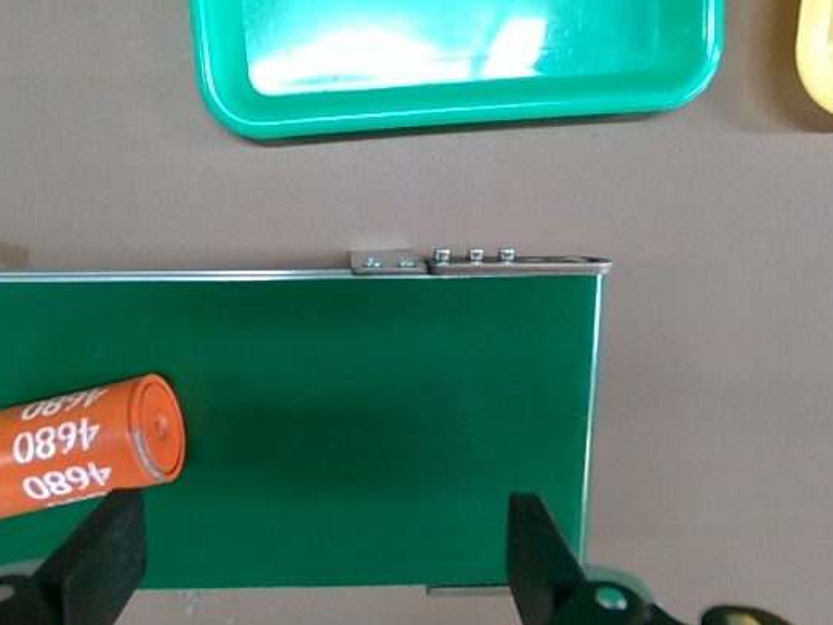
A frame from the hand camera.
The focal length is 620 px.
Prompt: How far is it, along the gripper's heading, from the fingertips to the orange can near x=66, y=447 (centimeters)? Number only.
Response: 8.4

